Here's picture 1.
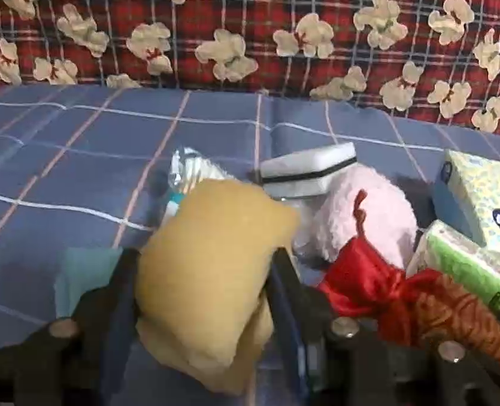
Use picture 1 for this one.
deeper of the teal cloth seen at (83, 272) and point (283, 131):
point (283, 131)
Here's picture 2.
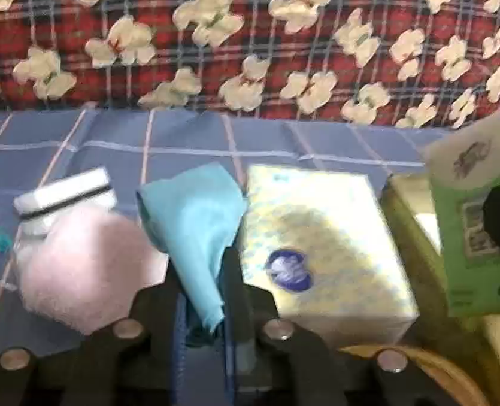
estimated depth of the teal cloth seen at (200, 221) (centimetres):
11
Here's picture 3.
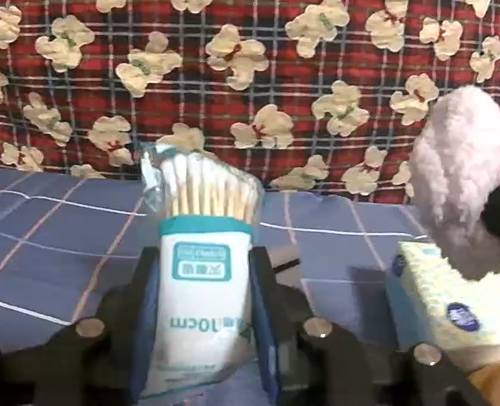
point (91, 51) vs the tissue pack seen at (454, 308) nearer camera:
tissue pack seen at (454, 308)
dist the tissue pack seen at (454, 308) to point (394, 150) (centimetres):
30
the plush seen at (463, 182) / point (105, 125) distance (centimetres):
41
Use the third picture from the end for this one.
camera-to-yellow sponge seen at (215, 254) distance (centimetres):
11
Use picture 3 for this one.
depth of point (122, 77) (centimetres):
38
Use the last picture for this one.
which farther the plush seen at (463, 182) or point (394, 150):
point (394, 150)
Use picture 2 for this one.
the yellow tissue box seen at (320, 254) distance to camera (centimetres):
19
